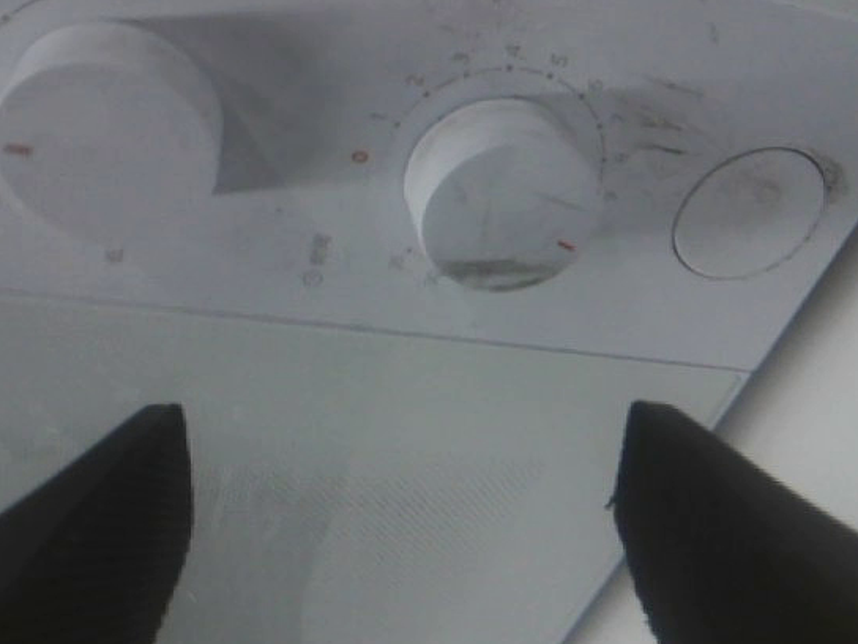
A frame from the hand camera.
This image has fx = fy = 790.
left/right + up/down from the tool axis to the round button
(in mm) A rough figure will do. Answer in JSON. Positive means right and down.
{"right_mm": 80, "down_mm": -17}

Before grasping the numbered dial, what lateral and vertical alignment move is needed, in mm? A rough figure will do. Answer in JSON. Count right and down as positive.
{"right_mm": 20, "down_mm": -30}

Measured only along the gripper's pointing direction, how far away from the fingertips is the numbered dial, in mm? A rough figure will do. Answer in JSON.
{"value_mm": 41}

